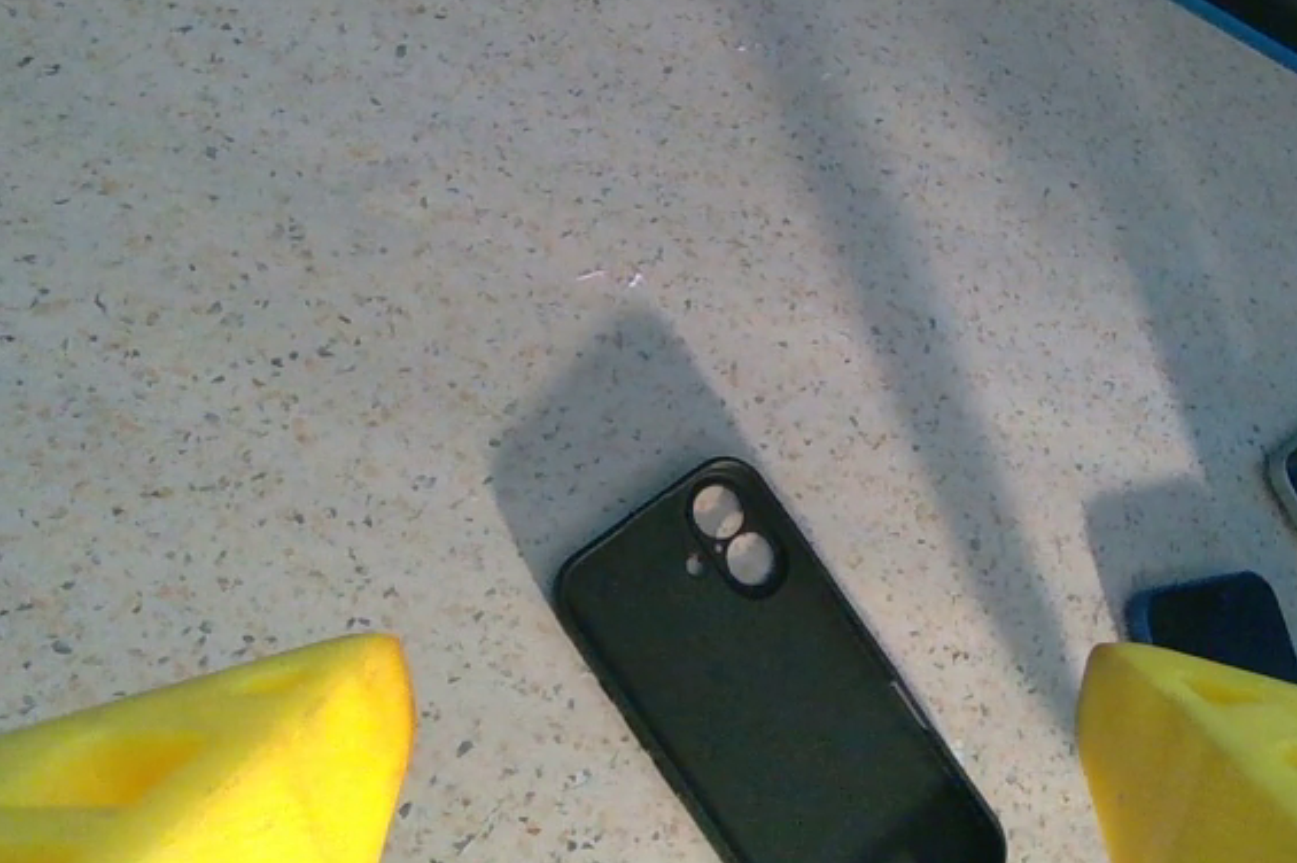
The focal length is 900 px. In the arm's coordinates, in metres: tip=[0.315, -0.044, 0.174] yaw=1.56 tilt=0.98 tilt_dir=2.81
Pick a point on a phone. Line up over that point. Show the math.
Phone: at (708, 616)
Going straight down, the gripper lands at: (479, 736)
Gap right in the picture ≈ 0.062 m
Gap up in the picture ≈ 0.034 m
Picture right, in the arm's axes = (cos(yaw), sin(yaw)) = (cos(1.56), sin(1.56)) = (0.011, 1.000)
Picture up, in the arm's axes = (-sin(yaw), cos(yaw)) = (-1.000, 0.011)
Move = gap right × picture right + gap up × picture up = 0.062 × (0.011, 1.000) + 0.034 × (-1.000, 0.011) = (-0.033, 0.062) m
Target = tip + move = (0.315, -0.044) + (-0.033, 0.062) = (0.282, 0.018) m
Length of the move = √((-0.033)² + 0.062²) = 0.070 m
Lined up before moving (within 0.02 m)? 0.070 ≥ 0.02, so no
